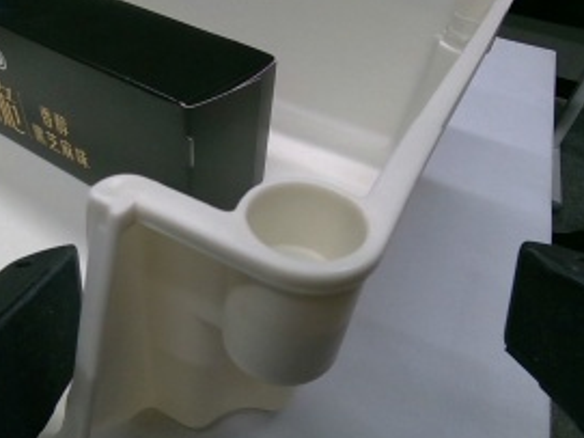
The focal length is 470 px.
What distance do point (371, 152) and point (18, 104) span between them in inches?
6.25

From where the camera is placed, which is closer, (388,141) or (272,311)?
(272,311)

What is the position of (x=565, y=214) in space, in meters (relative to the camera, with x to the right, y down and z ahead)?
(0.893, -0.013, 1.603)

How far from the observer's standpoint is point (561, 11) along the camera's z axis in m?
1.76

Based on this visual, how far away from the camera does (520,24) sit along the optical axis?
1.77m

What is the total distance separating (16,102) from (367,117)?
159 millimetres

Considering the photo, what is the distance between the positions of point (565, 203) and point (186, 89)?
1786mm

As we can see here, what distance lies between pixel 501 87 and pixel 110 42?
276 millimetres

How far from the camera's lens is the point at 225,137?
0.15m

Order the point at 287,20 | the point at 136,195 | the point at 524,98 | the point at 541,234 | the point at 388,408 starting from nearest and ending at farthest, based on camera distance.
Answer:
the point at 136,195 < the point at 388,408 < the point at 541,234 < the point at 287,20 < the point at 524,98

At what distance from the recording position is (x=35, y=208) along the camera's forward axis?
169 mm

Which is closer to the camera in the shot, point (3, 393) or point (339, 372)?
point (3, 393)

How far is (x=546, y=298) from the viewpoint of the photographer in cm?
8.4

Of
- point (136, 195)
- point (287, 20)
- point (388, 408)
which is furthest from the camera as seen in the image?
point (287, 20)

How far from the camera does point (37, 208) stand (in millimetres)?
169

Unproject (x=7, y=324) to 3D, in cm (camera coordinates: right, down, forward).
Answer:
(-3.9, 1.5, 6.1)

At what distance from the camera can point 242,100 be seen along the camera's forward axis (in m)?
0.15

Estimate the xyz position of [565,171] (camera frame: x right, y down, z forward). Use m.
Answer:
(1.012, -0.175, 1.821)

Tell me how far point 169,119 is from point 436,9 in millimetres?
133

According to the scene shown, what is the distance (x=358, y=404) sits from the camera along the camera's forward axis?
13.6 centimetres

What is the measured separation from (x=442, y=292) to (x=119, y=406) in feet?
0.39

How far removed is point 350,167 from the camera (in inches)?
8.84

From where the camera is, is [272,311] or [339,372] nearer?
[272,311]
